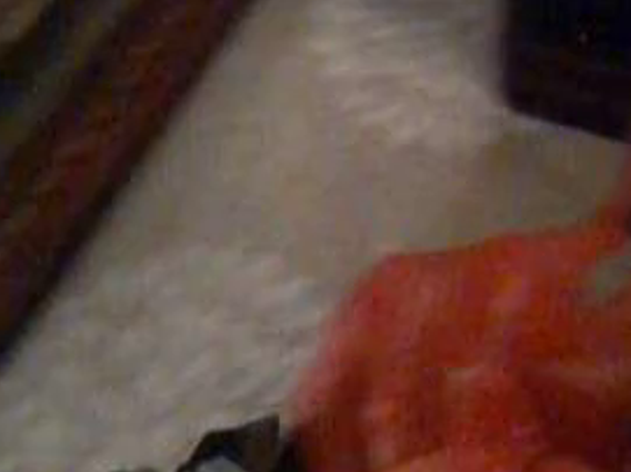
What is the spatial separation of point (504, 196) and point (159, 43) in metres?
0.394

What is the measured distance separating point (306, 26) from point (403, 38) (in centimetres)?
14.1

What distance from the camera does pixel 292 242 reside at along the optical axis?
813 millimetres

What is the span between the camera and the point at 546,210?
2.345ft

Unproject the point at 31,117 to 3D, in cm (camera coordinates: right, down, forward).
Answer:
(-26.7, -8.6, 76.5)

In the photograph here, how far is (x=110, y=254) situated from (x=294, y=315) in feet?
0.814

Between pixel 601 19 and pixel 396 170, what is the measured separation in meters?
0.251

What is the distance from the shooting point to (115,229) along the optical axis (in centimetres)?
91.2

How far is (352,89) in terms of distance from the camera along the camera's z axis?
89.7 cm

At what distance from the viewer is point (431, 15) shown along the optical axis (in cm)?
91.7

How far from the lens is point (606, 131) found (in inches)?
28.55

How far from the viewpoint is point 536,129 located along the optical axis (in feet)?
2.536

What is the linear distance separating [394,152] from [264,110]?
0.613 ft

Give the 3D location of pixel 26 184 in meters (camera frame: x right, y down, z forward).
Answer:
(-0.271, -0.038, 0.768)

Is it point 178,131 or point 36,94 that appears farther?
point 178,131

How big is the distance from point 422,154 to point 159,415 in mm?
331

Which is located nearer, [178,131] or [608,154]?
[608,154]

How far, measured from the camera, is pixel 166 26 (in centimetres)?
85.4

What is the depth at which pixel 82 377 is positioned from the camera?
2.683ft

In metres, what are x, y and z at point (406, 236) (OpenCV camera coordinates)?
(0.094, 0.000, 0.761)
